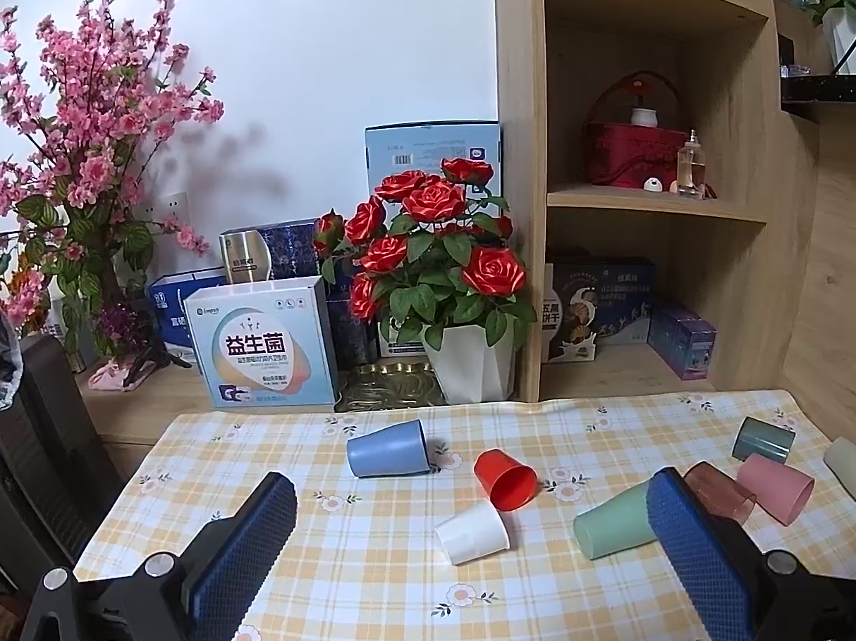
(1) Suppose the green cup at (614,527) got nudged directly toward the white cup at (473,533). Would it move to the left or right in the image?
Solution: left
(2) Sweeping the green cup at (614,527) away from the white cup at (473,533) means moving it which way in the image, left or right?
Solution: right
